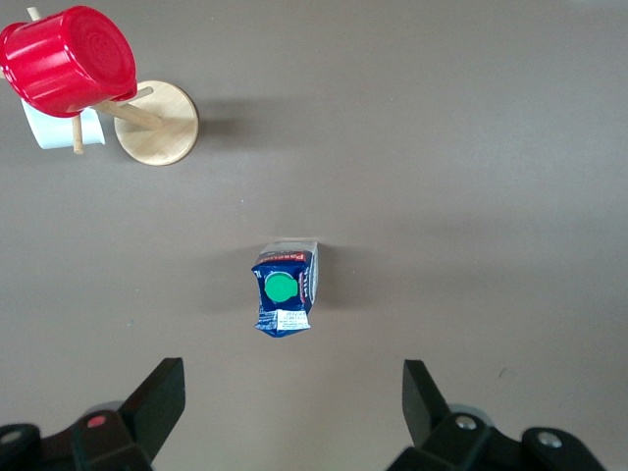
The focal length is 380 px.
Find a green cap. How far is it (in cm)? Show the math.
Pixel: (280, 287)
Edges: (264, 287), (297, 287)
Size in pixels = 297 − 264 = 33 px
Physical size ≈ 3.6 cm
Depth = focal length × physical size ÷ size in pixels = 380 × 3.6 ÷ 33 = 41.5 cm
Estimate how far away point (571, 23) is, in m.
0.557
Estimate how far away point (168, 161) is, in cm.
58.0
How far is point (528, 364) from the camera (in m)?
0.633
